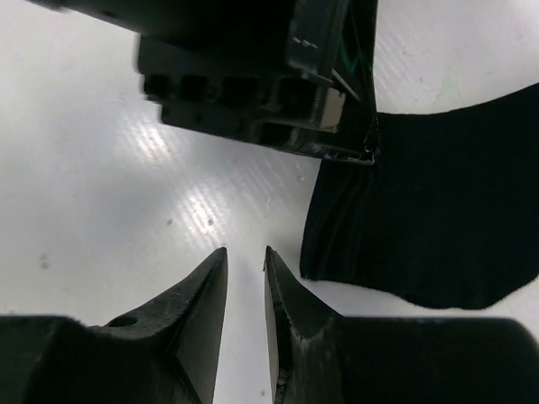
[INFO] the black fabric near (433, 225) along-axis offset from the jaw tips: 1.0 in.
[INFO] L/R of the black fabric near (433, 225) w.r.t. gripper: Right.
